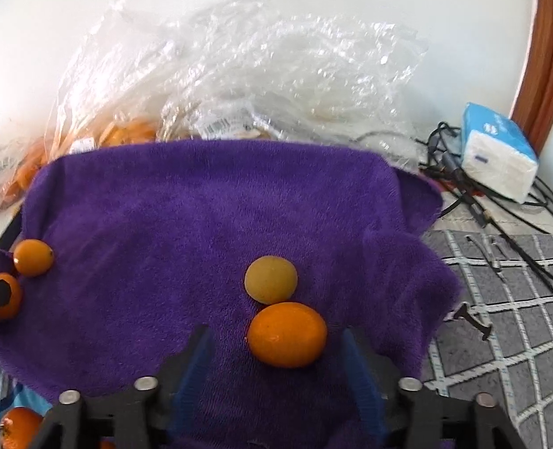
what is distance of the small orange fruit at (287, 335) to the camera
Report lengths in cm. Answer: roughly 11 cm
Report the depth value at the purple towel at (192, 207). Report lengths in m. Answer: roughly 0.20 m
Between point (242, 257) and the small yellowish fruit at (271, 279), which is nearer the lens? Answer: the small yellowish fruit at (271, 279)
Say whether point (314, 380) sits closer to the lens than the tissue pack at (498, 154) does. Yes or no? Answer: yes
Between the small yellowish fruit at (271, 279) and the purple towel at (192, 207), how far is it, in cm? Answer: roughly 10 cm
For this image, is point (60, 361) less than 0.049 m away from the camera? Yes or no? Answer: no
